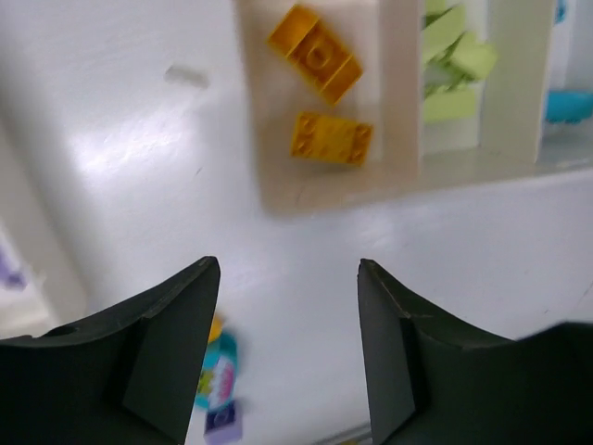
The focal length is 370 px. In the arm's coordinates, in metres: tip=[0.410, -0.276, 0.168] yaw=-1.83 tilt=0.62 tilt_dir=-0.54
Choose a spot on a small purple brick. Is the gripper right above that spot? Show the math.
Small purple brick: pixel (223, 428)
Spot straight below the gripper: (253, 193)
Offset right in the picture: about -0.035 m
Offset up in the picture: about -0.213 m
Picture right, in the arm's axes = (cos(yaw), sin(yaw)) = (cos(-1.83), sin(-1.83)) = (-0.256, -0.967)
Picture up, in the arm's axes = (-sin(yaw), cos(yaw)) = (0.967, -0.256)
Move = offset right * picture right + offset up * picture up = -0.035 * (-0.256, -0.967) + (-0.213) * (0.967, -0.256) = (-0.197, 0.088) m
Goal = tip + move = (0.410, -0.276) + (-0.197, 0.088) = (0.213, -0.188) m
Length of the move = sqrt((-0.197)^2 + 0.088^2) = 0.216 m
Lined up (within 0.02 m)? 0.216 >= 0.02, so no
